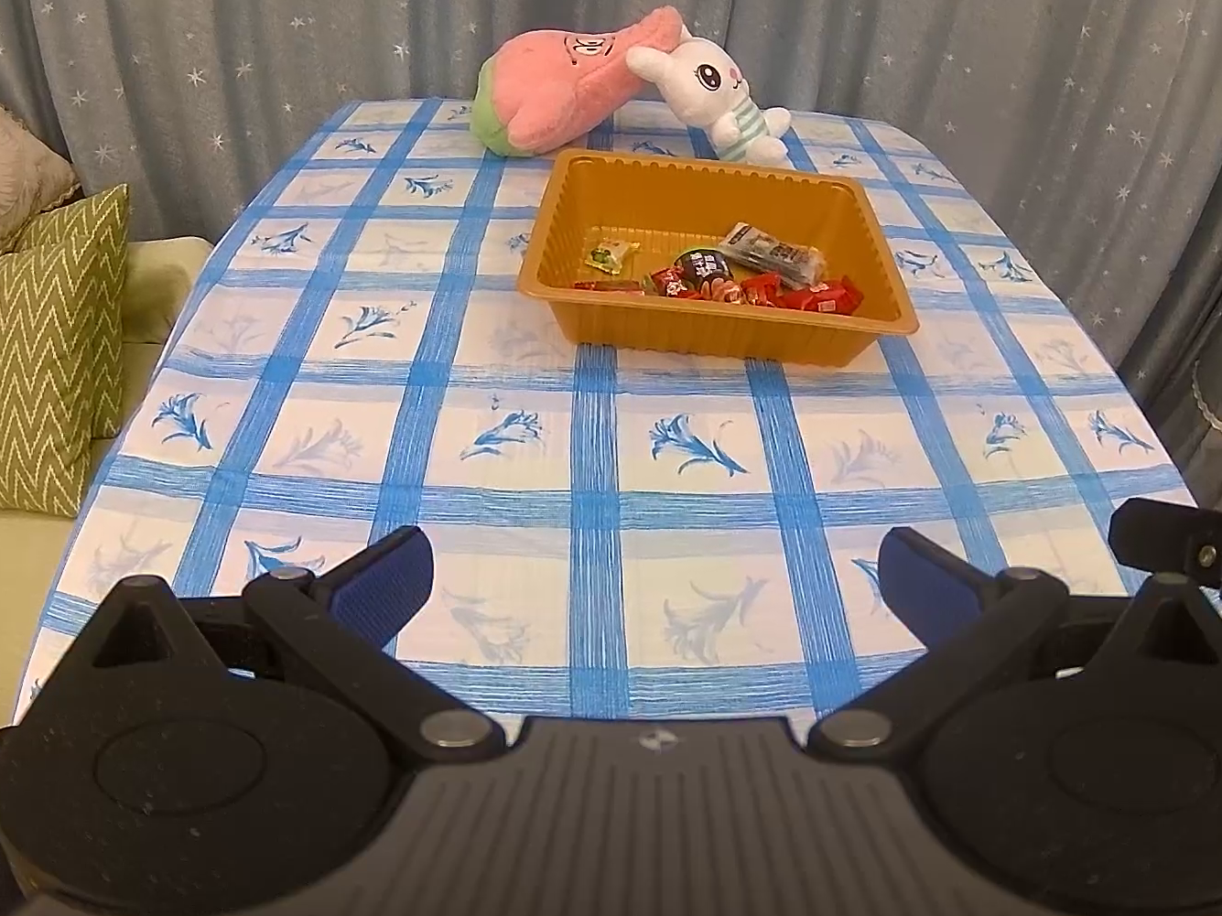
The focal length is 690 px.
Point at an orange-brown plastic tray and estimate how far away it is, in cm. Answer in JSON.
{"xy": [672, 207], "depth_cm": 59.1}
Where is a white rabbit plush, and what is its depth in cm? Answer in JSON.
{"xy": [697, 79], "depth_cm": 63.4}
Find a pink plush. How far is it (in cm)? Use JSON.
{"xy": [545, 87], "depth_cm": 63.3}
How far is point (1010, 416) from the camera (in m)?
0.47
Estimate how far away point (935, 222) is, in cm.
68.3
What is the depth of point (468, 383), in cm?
44.9
